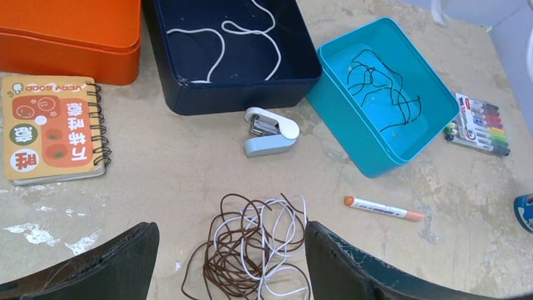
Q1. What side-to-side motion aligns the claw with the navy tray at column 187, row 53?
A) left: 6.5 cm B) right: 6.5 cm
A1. A)

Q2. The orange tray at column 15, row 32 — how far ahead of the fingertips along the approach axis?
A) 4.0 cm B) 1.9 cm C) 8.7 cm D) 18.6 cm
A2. D)

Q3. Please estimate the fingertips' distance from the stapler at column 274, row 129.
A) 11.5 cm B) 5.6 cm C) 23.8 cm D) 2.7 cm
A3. C)

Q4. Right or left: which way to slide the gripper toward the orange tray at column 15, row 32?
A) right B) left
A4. B)

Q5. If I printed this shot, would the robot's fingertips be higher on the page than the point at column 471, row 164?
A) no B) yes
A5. A)

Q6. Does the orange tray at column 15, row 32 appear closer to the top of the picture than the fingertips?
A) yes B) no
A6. A)

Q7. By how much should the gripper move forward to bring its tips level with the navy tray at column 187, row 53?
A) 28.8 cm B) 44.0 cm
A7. A)

